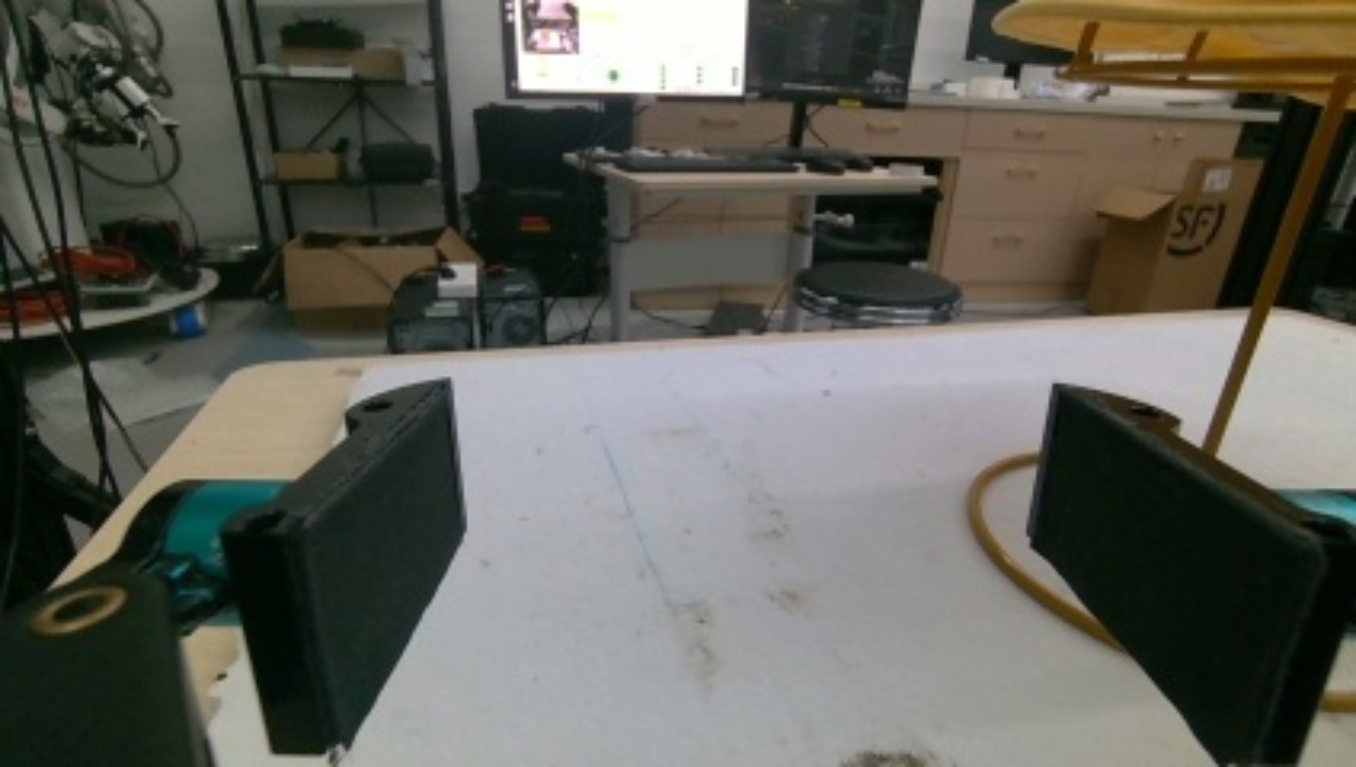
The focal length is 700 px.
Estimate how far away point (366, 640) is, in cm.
6.9
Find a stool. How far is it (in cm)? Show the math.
Location: (868, 295)
Edges: (797, 294), (961, 294)
Apparent size = 961 - 797 = 164 px
Real size: about 30.4 cm
Distance = focal length * real size / apparent size = 700 * 30.4 / 164 = 129.8 cm
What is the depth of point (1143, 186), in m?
2.93
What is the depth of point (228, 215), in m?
2.86
